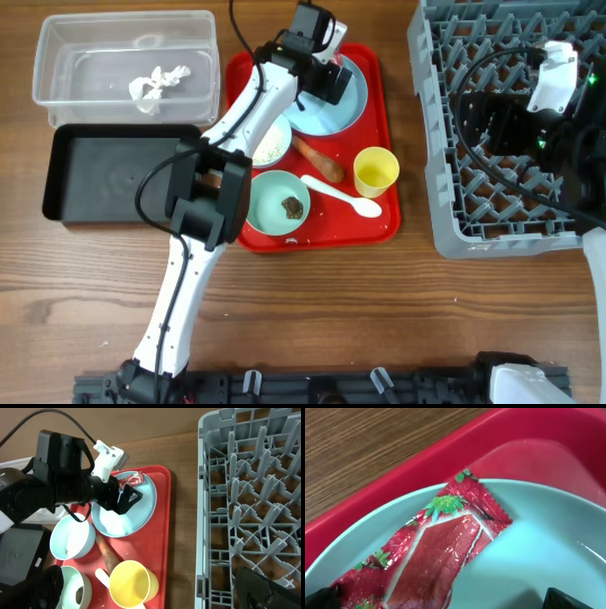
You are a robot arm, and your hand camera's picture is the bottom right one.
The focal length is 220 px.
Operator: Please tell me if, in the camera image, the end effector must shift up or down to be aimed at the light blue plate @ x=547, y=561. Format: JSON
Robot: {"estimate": "up"}
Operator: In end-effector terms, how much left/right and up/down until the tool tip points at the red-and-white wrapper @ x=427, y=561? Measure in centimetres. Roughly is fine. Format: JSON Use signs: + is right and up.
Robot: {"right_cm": 0, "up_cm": 2}
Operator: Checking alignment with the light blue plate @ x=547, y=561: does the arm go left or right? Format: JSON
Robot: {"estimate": "right"}
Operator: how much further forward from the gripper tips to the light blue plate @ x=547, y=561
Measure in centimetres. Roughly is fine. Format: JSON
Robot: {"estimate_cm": 1}
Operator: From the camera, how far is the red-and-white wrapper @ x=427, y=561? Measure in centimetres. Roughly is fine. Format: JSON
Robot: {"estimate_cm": 9}
